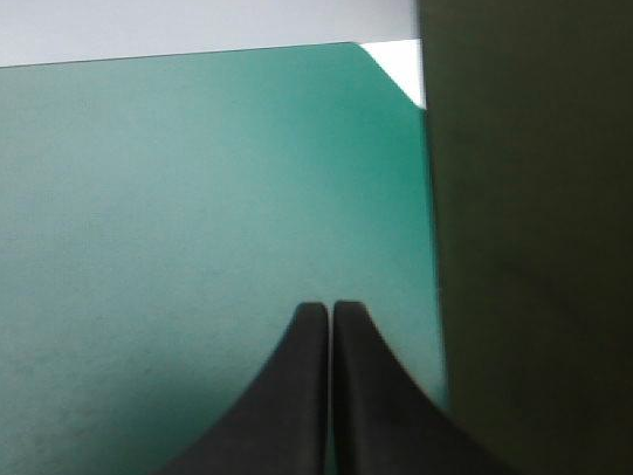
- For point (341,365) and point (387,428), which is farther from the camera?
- Point (341,365)
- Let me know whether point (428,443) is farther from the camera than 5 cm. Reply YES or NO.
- YES
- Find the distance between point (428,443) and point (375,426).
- 0.7 cm
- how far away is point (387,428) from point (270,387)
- 1.9 cm
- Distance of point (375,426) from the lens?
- 7.6 cm
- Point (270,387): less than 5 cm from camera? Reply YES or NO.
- NO
